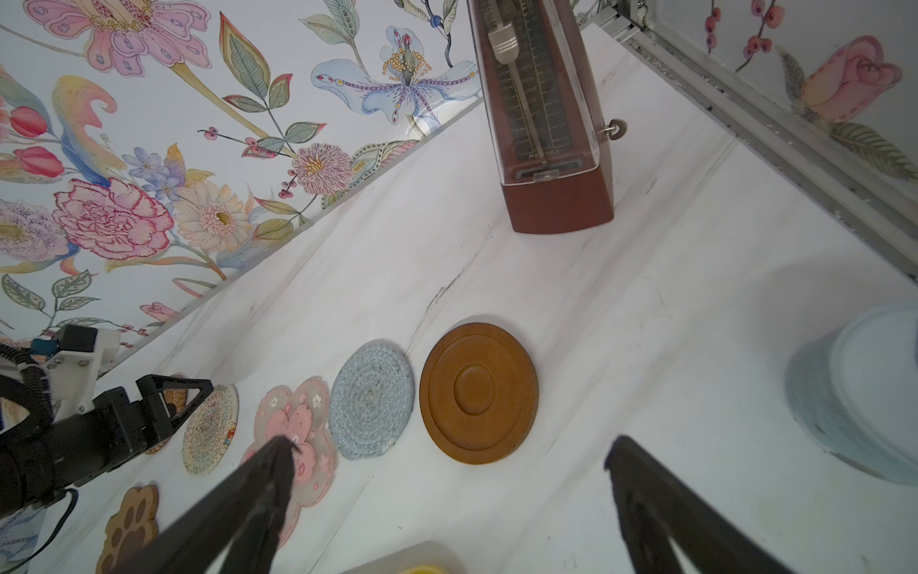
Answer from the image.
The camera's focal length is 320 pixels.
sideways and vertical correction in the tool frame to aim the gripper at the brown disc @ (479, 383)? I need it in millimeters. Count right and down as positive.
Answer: +32, +121
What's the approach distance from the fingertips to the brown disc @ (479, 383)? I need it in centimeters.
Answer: 14.8
